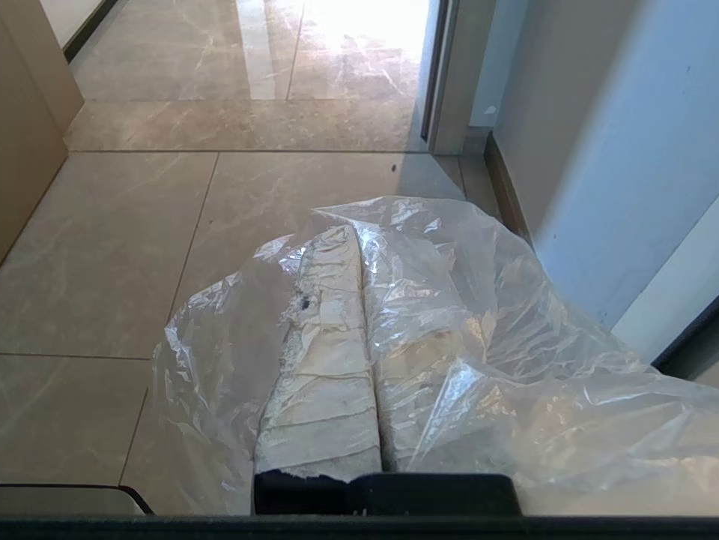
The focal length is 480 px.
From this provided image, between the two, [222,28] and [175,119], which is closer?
[175,119]

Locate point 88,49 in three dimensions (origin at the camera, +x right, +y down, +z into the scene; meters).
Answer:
(-0.947, -0.770, 1.597)

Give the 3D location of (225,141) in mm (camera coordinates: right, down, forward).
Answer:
(-362, -343, 1264)

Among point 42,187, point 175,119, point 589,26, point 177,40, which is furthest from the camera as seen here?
point 177,40

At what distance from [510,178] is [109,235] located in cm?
89.5

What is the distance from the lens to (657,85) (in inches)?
24.21

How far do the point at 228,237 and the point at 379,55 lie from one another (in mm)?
896

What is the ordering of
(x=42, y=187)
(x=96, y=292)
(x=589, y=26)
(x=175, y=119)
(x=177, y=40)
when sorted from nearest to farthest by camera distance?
(x=589, y=26) → (x=96, y=292) → (x=42, y=187) → (x=175, y=119) → (x=177, y=40)

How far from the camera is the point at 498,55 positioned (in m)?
1.07

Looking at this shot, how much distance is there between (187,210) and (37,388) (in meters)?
0.48

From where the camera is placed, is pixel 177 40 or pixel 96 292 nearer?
pixel 96 292

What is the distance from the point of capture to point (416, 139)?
1.29 m

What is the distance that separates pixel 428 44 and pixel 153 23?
114.3cm

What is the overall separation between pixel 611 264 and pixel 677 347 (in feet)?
0.53

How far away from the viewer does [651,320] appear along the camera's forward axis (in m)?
0.70

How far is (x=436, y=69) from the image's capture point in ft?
3.74

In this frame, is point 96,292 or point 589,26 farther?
point 96,292

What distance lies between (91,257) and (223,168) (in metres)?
0.38

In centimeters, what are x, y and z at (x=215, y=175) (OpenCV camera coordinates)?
(-36.1, -23.5, 117.5)

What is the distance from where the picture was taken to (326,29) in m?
1.70

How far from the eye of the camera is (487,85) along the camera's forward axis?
1123mm

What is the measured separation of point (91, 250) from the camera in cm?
100.3

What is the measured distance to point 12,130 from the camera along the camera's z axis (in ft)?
3.26
